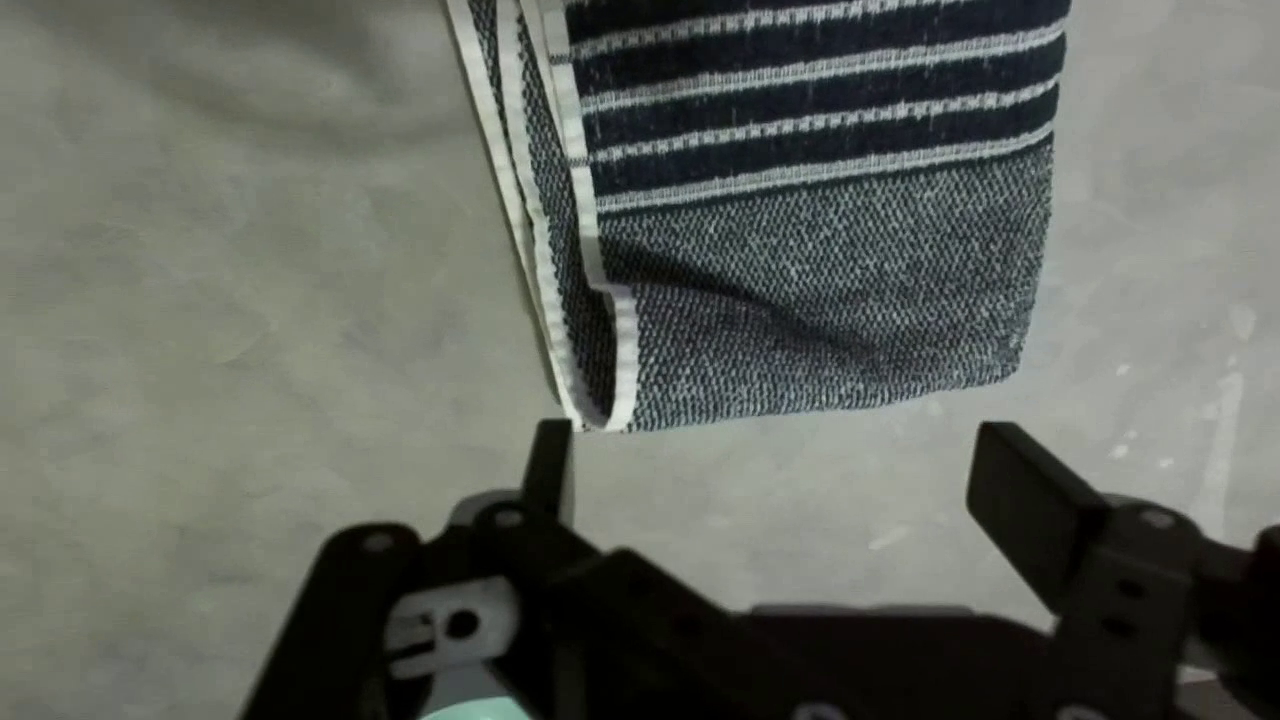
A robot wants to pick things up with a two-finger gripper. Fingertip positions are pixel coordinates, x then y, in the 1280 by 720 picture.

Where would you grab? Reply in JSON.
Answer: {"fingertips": [[763, 419], [768, 264]]}

